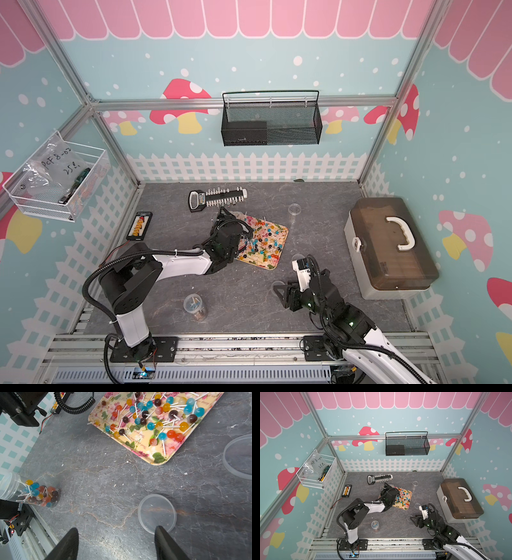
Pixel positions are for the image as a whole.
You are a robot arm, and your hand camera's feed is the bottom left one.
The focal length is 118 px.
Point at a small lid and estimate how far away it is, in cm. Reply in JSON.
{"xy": [157, 513], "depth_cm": 18.7}
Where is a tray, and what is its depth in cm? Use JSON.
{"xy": [155, 461], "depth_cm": 21.9}
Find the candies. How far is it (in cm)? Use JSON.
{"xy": [159, 404], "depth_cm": 25.4}
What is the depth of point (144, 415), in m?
0.262
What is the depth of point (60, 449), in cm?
43.6
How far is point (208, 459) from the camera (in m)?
0.179
